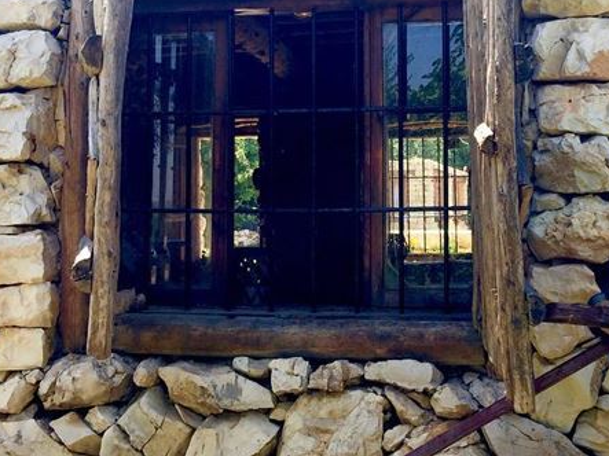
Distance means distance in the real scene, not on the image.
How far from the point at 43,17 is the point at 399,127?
4.65 feet

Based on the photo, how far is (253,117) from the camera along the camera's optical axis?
9.06 ft

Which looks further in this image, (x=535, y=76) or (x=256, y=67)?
(x=256, y=67)

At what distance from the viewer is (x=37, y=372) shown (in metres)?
2.53

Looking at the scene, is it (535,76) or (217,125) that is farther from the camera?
(217,125)

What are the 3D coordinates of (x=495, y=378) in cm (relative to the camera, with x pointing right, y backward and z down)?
(65, -228, 50)

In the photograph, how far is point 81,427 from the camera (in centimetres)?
250

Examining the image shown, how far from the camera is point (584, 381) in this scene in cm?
218

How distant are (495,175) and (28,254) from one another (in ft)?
5.51

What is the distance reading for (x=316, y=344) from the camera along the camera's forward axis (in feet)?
7.86

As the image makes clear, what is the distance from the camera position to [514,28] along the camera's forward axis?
2.03 m

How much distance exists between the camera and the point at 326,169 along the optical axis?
273cm

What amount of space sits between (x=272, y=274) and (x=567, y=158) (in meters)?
1.19

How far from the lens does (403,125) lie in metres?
2.55

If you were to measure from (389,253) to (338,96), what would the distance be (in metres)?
0.69

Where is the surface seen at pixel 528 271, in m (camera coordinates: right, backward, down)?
(0.76, -2.25, 0.14)

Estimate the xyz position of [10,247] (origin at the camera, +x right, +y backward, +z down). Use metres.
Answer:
(-1.06, -2.49, 0.07)

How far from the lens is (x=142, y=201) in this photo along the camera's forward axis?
2.77 m

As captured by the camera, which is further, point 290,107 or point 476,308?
point 290,107

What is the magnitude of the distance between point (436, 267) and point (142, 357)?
3.80 ft

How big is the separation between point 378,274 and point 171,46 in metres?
1.27
